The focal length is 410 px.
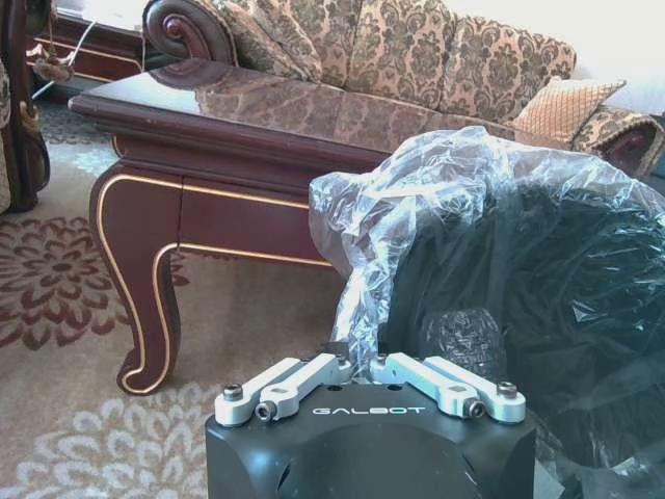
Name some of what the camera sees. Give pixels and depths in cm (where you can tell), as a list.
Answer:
- trash bin (519, 269)
- curved table leg (145, 280): 59.8 cm
- dark table (208, 113): 49.8 cm

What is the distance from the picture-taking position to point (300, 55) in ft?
5.21

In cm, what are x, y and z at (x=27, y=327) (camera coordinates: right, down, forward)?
(-58.3, 14.0, 77.2)

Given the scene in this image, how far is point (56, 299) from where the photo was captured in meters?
0.86

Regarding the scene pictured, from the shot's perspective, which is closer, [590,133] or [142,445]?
[142,445]

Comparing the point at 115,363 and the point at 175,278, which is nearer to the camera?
the point at 115,363

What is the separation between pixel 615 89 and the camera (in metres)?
1.84

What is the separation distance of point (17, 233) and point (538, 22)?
8.925 ft

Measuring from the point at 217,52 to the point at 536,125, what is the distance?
155.3cm

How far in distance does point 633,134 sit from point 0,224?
2354 millimetres

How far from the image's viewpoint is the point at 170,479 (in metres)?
0.59

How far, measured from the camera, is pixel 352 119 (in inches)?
28.98

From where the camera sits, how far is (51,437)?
601 millimetres

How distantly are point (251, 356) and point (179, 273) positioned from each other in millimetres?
342

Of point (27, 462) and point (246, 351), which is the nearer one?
point (27, 462)

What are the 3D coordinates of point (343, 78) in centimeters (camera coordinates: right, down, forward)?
(5.2, -88.5, 204.3)

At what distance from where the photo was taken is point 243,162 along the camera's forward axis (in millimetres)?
527

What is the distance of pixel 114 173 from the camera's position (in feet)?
1.71
